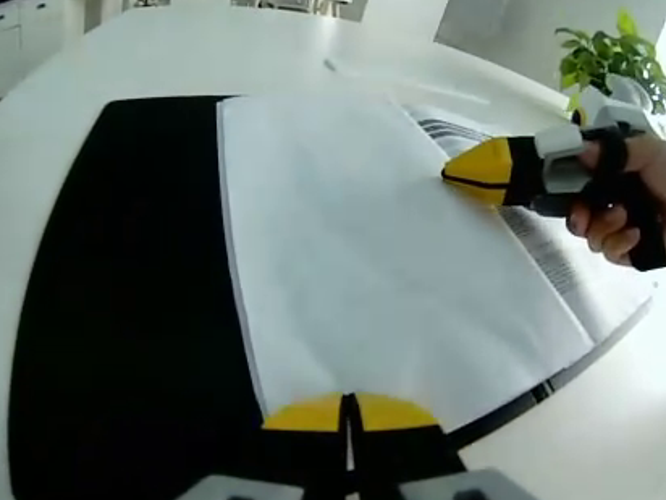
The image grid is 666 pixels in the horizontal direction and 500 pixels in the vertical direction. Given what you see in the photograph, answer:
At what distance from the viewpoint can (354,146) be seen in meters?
0.26

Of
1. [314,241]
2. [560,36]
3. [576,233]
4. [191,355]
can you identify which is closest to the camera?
[191,355]

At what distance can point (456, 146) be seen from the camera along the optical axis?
0.29m

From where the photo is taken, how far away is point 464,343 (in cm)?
15.2

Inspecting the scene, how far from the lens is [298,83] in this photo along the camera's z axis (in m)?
0.35

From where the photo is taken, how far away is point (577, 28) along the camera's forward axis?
5.604ft

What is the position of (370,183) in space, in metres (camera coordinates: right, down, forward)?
(0.026, -0.045, 0.226)

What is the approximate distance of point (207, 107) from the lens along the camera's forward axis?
0.27 m

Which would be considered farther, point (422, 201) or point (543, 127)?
point (543, 127)

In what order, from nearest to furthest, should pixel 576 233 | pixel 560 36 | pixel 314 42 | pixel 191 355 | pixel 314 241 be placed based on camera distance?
pixel 191 355
pixel 314 241
pixel 576 233
pixel 314 42
pixel 560 36

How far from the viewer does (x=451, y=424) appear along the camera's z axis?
0.12 meters

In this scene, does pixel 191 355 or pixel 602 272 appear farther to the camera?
pixel 602 272

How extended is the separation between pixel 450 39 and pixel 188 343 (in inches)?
149.69

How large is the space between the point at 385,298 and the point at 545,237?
15.5cm

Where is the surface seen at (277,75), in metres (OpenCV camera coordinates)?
(-0.068, -0.205, 0.362)

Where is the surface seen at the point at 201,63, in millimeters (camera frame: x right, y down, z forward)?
(-164, -226, 351)

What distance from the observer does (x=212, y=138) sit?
0.771 feet

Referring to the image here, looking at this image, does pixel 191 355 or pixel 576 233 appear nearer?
pixel 191 355

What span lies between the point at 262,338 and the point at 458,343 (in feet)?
0.30

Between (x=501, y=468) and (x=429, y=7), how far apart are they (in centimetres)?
322.1

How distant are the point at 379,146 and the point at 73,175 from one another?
0.761ft

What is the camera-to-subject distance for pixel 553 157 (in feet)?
0.59

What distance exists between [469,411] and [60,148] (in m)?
0.32
